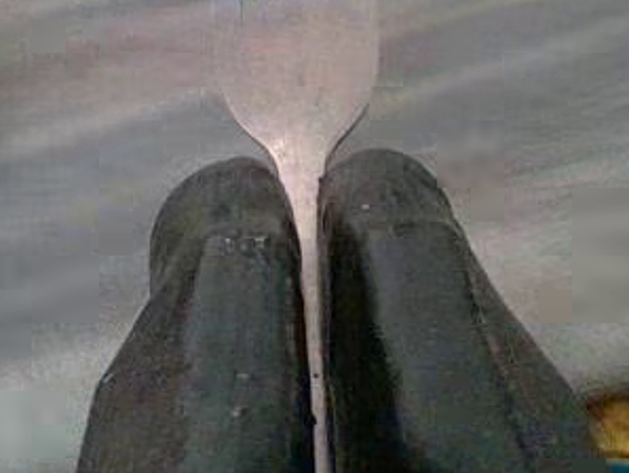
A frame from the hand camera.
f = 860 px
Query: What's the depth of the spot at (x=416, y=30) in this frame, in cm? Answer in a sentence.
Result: Looking through the camera, the spot at (x=416, y=30) is about 24.0 centimetres away.
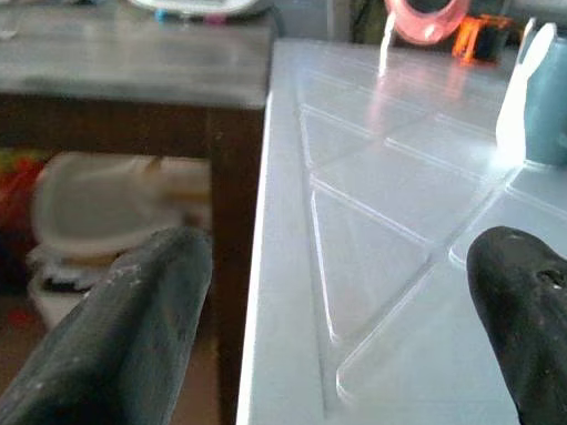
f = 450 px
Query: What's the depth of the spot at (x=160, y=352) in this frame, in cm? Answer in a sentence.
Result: Looking through the camera, the spot at (x=160, y=352) is about 7.3 centimetres away.
